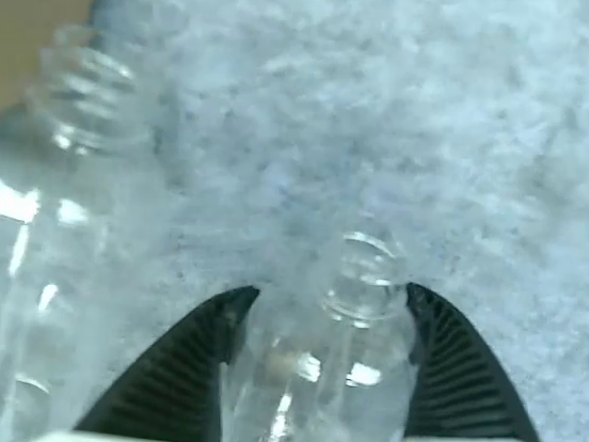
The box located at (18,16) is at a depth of 7.2 centimeters.
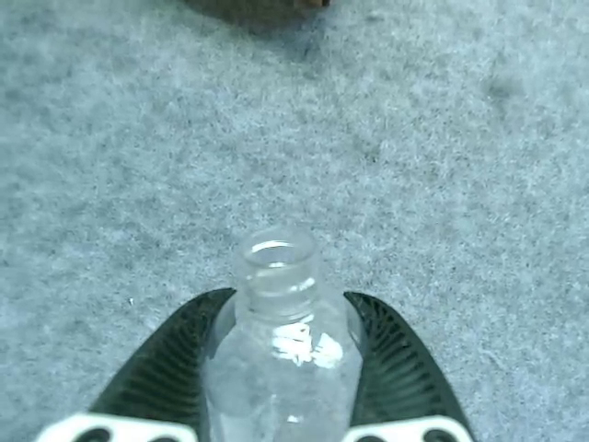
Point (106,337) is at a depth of 16.3 centimeters.
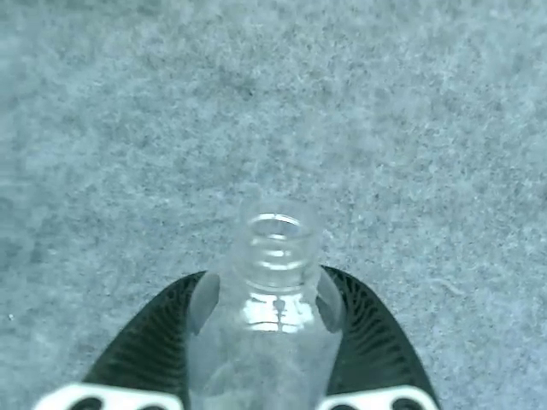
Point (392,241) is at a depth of 15.2 centimeters.
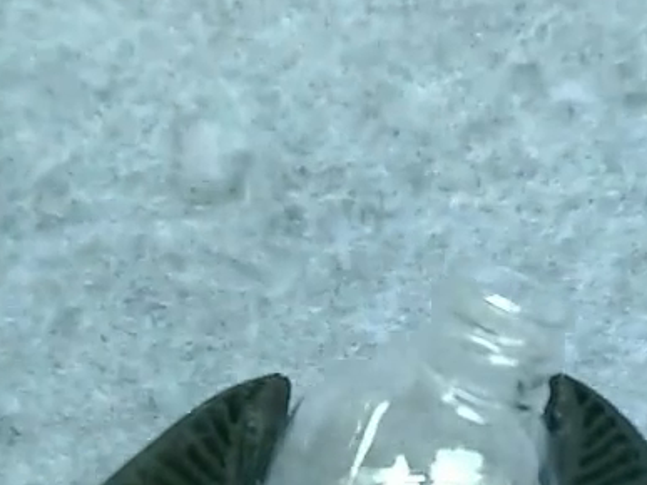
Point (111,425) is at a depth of 15.3 centimeters.
